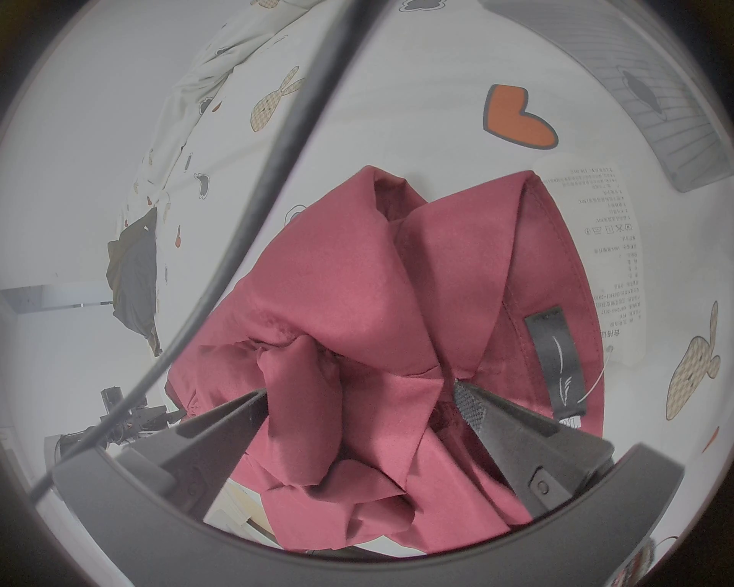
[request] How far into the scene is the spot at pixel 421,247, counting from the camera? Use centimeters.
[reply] 7.1 cm.
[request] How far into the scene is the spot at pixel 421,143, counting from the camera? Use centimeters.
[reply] 8.6 cm.
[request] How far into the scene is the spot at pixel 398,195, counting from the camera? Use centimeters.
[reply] 8.5 cm.
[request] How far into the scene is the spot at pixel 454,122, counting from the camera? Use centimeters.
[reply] 7.7 cm.
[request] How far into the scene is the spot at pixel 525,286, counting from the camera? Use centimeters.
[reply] 6.1 cm.
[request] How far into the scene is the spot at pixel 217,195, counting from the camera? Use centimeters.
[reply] 18.6 cm.
